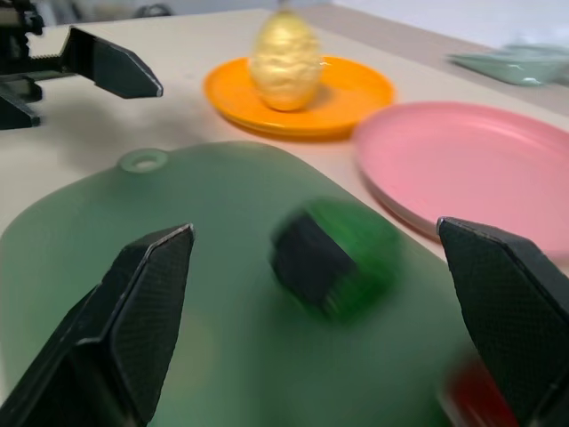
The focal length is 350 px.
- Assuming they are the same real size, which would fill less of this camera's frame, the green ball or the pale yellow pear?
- The pale yellow pear
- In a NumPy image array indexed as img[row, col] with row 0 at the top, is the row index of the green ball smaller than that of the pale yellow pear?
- No
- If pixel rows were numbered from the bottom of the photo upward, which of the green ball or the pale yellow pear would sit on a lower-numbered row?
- The green ball
